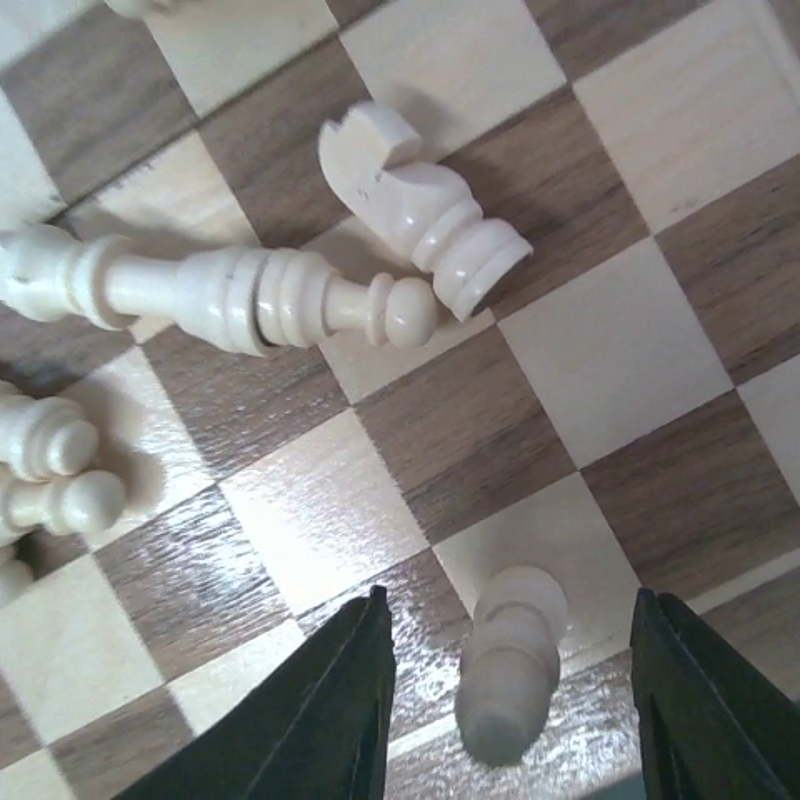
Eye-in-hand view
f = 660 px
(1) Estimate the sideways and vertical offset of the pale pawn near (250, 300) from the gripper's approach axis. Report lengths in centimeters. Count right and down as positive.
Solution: (-4.2, -4.1)
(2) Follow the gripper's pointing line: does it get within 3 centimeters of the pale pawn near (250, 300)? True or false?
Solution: False.
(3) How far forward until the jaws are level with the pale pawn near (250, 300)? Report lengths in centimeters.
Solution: 2.8
